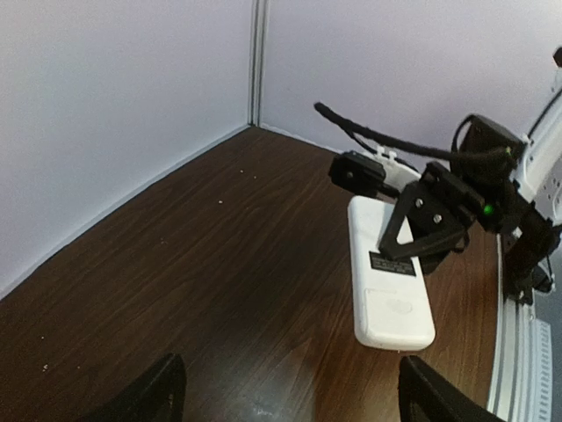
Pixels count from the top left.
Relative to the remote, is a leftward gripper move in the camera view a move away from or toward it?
Away from
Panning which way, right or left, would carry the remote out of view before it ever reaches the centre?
Left
